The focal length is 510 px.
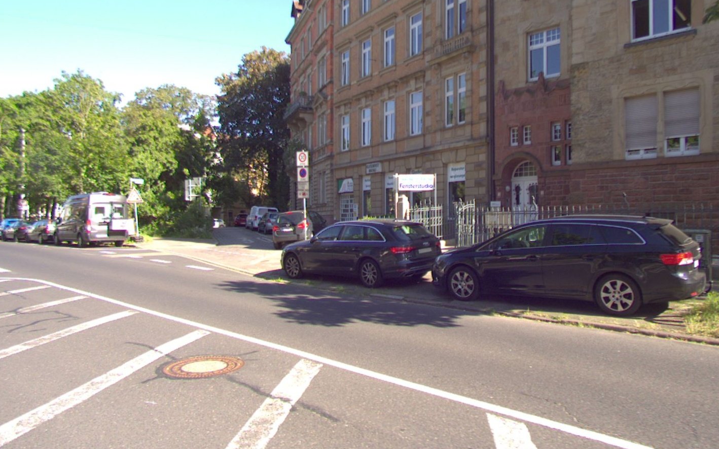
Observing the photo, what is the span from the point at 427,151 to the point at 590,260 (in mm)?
16656

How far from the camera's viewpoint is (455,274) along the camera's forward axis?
30.7ft

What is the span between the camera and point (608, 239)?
7679 millimetres

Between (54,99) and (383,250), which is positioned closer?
(383,250)

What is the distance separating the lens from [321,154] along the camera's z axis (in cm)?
3405

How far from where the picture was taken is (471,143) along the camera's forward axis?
21.5 meters

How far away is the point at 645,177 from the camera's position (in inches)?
577

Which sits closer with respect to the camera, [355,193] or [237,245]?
[237,245]

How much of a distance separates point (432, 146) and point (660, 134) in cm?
1053

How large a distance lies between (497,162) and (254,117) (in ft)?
114

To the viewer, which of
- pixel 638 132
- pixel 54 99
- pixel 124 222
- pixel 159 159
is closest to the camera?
pixel 638 132

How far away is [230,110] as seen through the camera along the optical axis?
46.8 metres

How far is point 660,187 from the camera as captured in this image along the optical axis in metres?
14.4

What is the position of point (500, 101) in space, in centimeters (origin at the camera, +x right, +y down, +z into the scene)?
(574, -486, 2009)

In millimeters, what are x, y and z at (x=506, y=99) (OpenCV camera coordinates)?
(5921, -4892, 19875)

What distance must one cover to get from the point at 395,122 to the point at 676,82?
1432 centimetres

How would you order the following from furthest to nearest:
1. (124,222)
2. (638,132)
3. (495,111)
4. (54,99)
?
(54,99), (124,222), (495,111), (638,132)

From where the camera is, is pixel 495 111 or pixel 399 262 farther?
pixel 495 111

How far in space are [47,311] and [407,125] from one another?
19946 mm

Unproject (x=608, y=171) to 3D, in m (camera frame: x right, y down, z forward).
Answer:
(7.87, -1.62, 15.43)

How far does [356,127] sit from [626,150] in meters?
17.2

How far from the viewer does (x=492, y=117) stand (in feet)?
67.4

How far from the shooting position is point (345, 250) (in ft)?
38.1
